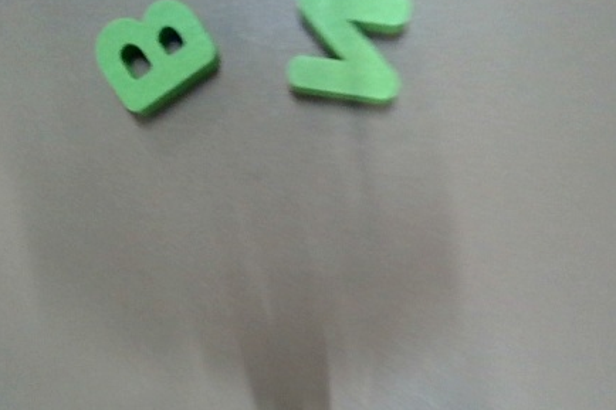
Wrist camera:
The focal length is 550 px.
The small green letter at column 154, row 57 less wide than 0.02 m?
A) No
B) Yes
A)
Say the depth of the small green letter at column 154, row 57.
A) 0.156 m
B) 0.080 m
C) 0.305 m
A)
